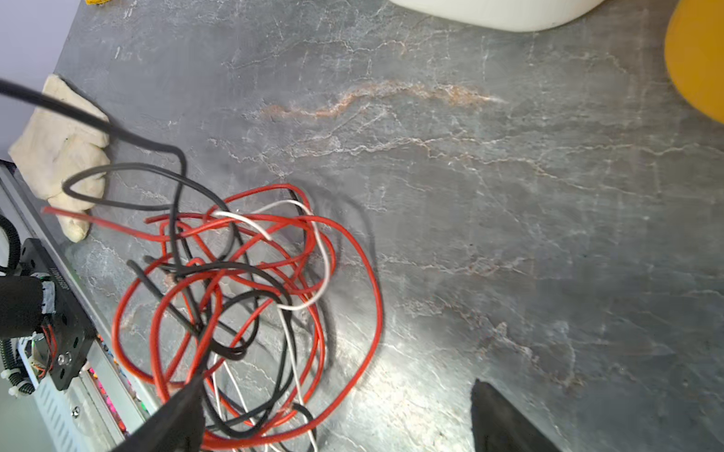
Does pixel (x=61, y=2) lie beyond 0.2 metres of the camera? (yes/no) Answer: yes
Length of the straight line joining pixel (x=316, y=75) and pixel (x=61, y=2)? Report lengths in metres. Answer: 0.506 metres
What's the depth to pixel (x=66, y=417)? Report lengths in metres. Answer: 0.290 metres
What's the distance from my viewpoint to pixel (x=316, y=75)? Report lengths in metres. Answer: 0.227 metres
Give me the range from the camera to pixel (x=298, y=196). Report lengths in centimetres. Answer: 21.8 centimetres
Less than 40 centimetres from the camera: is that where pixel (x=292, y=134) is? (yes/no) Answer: yes
